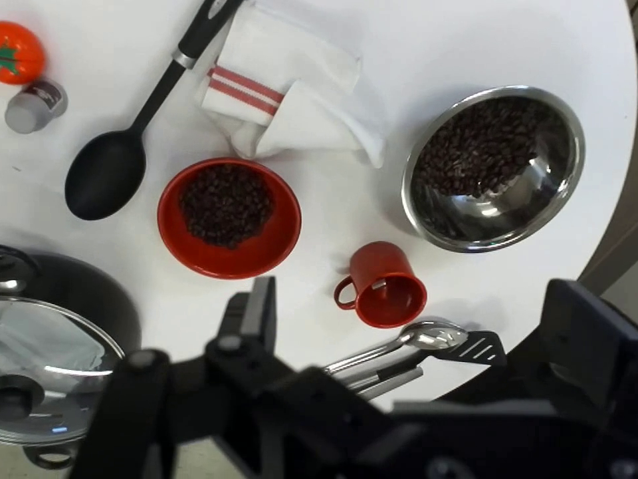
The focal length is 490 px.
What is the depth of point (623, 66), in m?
0.551
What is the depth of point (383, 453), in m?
0.076
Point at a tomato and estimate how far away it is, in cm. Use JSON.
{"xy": [24, 49], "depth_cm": 47.4}
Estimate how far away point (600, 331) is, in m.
0.131
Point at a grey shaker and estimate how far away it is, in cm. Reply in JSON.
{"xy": [26, 115], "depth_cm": 47.7}
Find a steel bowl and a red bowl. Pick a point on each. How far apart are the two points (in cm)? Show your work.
Steel bowl: at (488, 229), depth ≈ 61.8 cm
Red bowl: at (282, 233), depth ≈ 60.4 cm
Offset across the image ≈ 26.0 cm
Depth offset = 61.8 - 60.4 = 1.4 cm
Total distance = √(offset across the image² + depth offset²) = √(26.0² + 1.4²) = 26.0 cm
